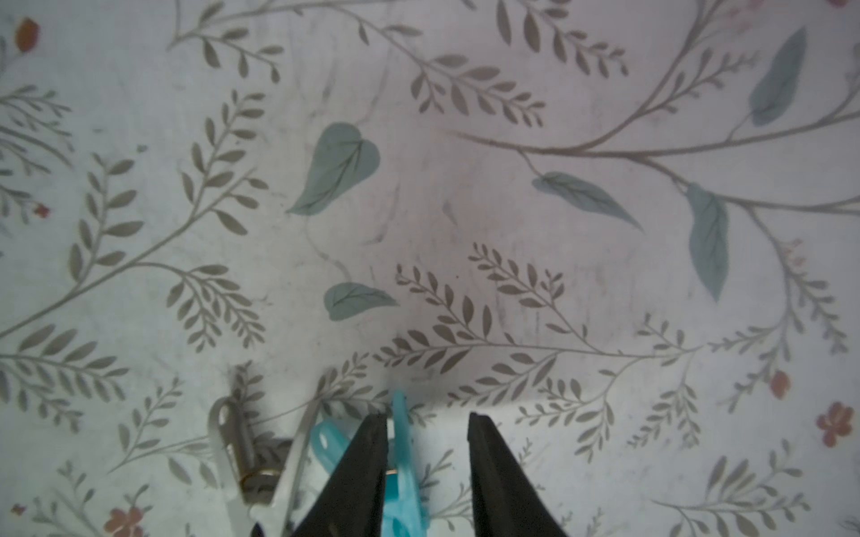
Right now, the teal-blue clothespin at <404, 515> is 0.025 m from the gripper tips.
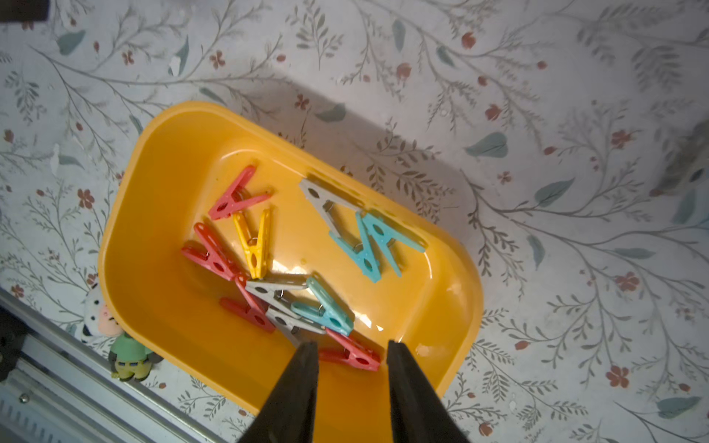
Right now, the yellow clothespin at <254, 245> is 0.150 m from the gripper tips.
